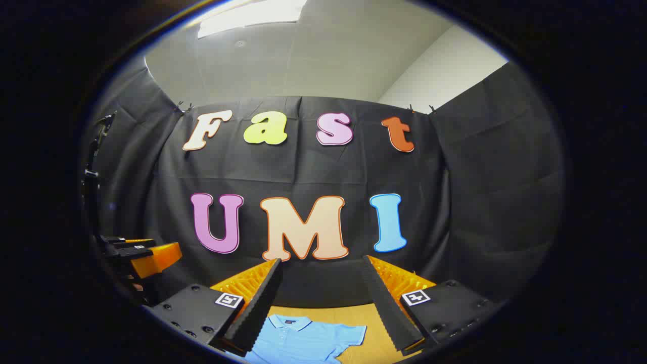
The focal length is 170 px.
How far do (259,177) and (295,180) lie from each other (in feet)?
0.555

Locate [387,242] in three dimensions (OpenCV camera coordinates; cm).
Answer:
(28.6, 28.8, 64.5)

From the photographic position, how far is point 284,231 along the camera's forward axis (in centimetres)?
62.3

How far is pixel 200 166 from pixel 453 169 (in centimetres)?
146.0

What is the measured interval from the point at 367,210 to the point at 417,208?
28.6 cm

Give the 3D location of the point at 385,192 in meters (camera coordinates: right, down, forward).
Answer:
(0.302, 0.033, 0.743)

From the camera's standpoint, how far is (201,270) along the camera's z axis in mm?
497

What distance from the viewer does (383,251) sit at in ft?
2.074

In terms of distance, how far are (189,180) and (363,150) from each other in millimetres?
912

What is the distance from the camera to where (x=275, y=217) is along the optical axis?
638 mm

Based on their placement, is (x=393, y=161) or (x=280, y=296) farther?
(x=393, y=161)

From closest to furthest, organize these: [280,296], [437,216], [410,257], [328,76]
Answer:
[280,296], [410,257], [437,216], [328,76]

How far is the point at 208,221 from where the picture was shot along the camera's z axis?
1.846 ft

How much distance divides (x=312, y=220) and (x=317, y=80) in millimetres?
2342

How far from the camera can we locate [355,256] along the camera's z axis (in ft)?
2.036

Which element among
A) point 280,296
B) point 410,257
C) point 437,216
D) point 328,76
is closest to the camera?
point 280,296

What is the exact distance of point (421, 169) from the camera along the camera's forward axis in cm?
82.1

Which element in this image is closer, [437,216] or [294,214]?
[294,214]

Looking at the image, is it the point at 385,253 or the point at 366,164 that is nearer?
the point at 385,253

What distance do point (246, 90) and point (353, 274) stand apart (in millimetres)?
2716

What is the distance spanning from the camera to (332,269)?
1.955 feet

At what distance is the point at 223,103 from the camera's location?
0.774 metres

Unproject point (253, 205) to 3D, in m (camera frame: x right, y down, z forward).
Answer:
(-0.299, 0.090, 0.643)
